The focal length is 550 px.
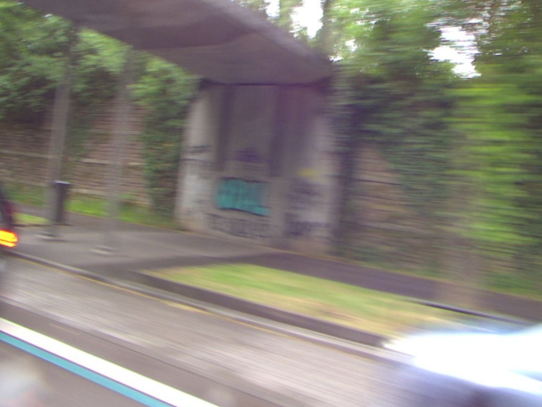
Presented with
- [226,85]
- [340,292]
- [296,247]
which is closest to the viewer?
[340,292]

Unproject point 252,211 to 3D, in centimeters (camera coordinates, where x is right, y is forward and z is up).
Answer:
(-49, 1535, -22)

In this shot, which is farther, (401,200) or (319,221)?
(319,221)

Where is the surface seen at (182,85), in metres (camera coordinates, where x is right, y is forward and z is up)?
(-2.73, 17.65, 3.55)

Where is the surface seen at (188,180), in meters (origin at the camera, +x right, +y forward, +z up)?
(-2.50, 17.37, 0.67)

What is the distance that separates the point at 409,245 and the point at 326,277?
3.00m

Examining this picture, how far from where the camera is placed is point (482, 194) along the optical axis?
704 cm

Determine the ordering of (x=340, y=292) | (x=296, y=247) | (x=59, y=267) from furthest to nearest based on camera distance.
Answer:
(x=296, y=247)
(x=59, y=267)
(x=340, y=292)

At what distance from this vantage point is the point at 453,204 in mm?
12465

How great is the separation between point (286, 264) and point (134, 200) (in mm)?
8698

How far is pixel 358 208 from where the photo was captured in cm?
1351

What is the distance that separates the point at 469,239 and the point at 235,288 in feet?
11.5

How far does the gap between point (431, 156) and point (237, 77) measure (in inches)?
220

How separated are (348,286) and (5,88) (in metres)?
17.8

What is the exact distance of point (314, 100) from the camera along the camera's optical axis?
1462 cm

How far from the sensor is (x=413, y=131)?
1334cm

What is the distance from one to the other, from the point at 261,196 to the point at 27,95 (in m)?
14.7

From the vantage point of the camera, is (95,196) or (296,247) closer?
(296,247)

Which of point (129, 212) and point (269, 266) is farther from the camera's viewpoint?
point (129, 212)

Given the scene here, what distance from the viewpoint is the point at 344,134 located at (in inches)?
553

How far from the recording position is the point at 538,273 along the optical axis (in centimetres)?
1106

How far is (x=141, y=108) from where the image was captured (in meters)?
19.6

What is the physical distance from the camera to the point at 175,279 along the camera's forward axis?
9.21m
